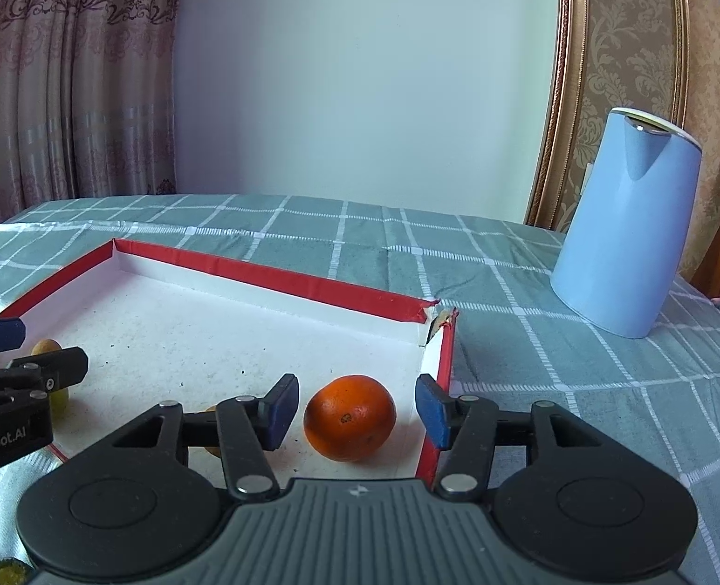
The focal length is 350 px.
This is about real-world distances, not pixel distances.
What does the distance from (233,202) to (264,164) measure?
64.5cm

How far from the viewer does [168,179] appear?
114.8 cm

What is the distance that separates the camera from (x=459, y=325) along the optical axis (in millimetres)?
280

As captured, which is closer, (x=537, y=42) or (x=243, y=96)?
(x=537, y=42)

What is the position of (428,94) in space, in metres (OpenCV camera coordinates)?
(0.189, -0.546, 0.837)

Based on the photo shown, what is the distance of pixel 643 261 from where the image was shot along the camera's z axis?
0.858 ft

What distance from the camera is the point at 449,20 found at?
0.711m

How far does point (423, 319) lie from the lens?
0.240 metres

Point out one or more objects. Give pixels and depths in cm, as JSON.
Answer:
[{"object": "dimpled orange", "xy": [350, 418], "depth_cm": 14.6}]

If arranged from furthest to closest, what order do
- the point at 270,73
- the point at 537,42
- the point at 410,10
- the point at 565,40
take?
1. the point at 270,73
2. the point at 410,10
3. the point at 537,42
4. the point at 565,40

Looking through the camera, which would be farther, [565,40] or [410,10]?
[410,10]

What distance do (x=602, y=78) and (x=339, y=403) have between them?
0.949 metres

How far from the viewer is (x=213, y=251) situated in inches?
13.68

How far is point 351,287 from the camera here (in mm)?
247

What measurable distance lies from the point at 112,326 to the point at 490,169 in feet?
3.094

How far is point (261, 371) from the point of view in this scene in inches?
8.34

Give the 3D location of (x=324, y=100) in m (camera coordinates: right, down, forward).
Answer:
(-0.104, -0.570, 0.920)

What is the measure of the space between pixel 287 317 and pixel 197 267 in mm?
93
